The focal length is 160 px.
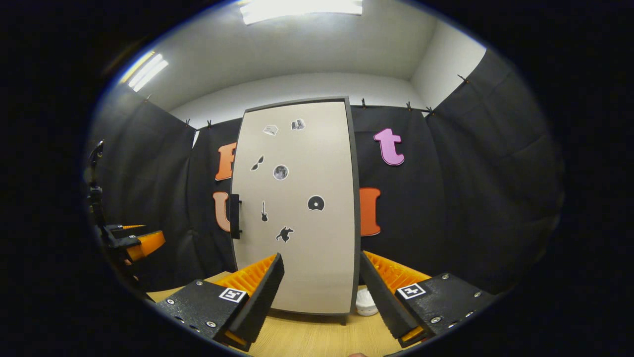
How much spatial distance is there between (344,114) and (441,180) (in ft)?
2.854

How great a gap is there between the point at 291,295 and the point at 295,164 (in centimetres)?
45.1

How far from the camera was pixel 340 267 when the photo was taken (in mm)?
362

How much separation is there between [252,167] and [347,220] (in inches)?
13.12

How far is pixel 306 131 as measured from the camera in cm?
46.3

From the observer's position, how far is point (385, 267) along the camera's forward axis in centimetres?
10.4

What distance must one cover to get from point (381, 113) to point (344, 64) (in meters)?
1.345

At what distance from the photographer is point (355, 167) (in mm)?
412

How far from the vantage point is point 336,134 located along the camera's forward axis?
1.453ft

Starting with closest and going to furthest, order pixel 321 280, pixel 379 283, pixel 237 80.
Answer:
pixel 379 283, pixel 321 280, pixel 237 80

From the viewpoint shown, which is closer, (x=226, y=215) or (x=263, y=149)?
(x=263, y=149)

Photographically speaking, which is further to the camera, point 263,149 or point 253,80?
point 253,80

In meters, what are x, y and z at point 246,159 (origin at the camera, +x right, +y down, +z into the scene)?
(-0.235, -0.083, 0.476)

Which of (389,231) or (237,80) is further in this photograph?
(237,80)

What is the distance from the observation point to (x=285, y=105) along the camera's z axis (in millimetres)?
508

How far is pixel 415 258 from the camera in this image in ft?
2.558

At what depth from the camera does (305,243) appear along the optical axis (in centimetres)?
39.1

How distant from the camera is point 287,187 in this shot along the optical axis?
432 millimetres

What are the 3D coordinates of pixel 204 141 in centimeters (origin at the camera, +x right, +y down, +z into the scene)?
(-101.2, -41.7, 110.2)

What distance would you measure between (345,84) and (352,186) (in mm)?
1995

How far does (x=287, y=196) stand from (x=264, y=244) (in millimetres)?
174

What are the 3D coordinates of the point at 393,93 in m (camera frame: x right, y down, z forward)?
(1.014, -1.364, 1.656)

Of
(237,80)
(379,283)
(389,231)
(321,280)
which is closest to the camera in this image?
(379,283)
